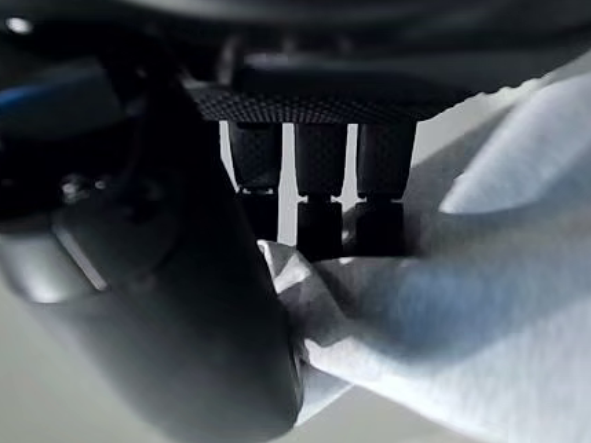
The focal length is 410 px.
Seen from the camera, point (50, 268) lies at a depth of 6 cm.
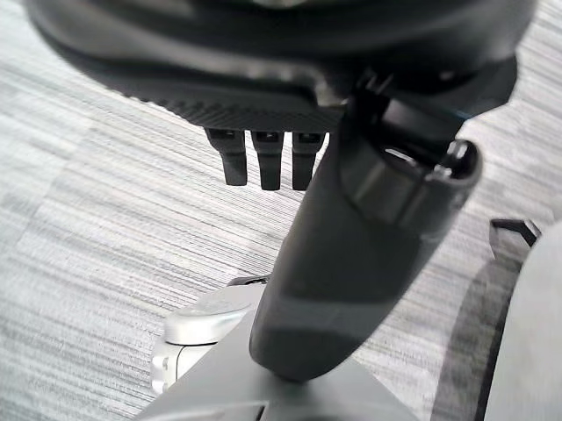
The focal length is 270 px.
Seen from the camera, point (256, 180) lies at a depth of 55 cm.
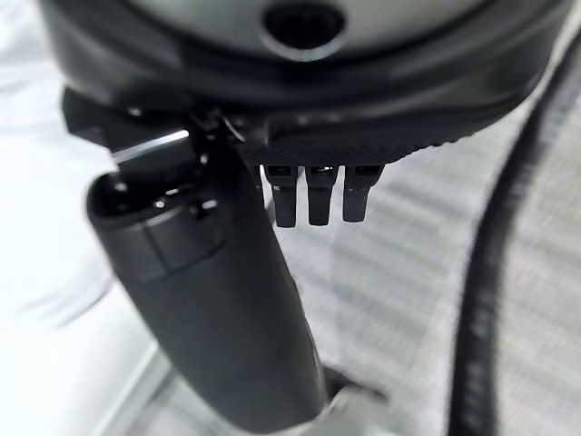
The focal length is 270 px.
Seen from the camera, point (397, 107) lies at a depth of 6 cm.
